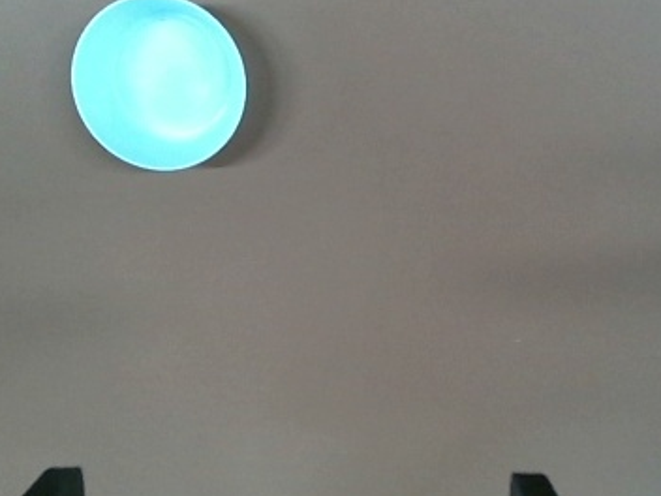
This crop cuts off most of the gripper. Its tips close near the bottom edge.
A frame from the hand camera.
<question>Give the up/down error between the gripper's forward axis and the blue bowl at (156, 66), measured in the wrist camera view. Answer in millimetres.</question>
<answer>up: 132 millimeters</answer>
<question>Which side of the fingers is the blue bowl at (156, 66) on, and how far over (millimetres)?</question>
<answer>left: 129 millimeters</answer>
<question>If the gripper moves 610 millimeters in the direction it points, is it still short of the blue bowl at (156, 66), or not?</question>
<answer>no</answer>
